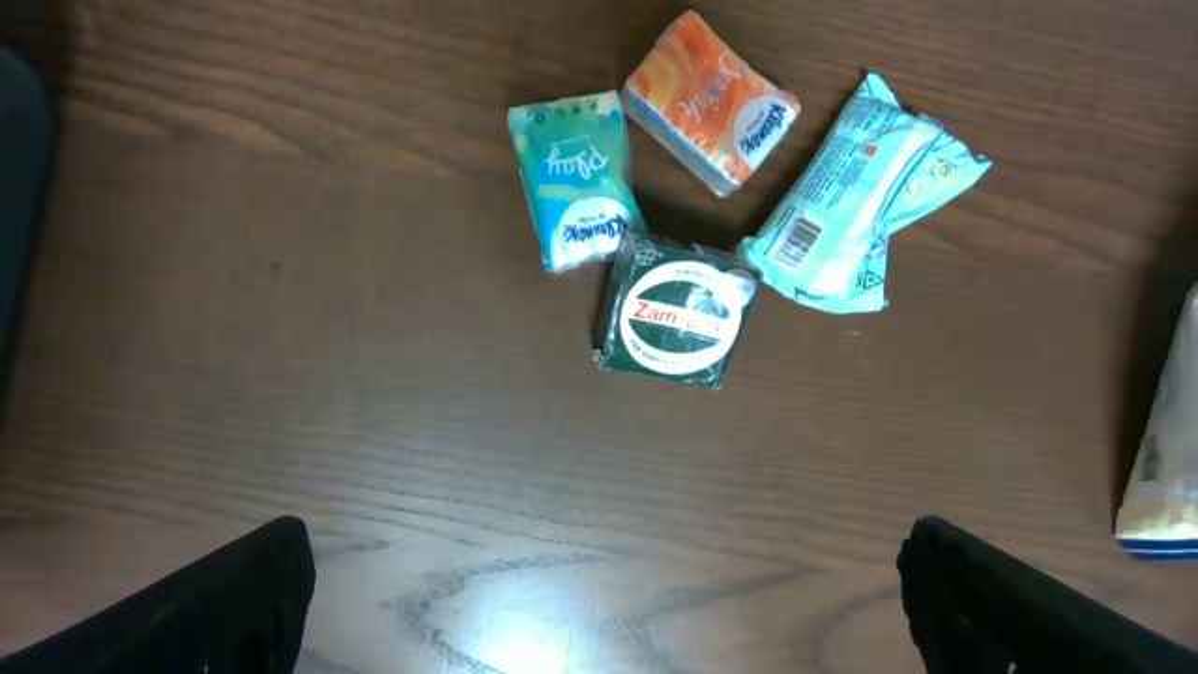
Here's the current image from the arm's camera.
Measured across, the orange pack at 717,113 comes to 72 mm.
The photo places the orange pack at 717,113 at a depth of 283 mm.
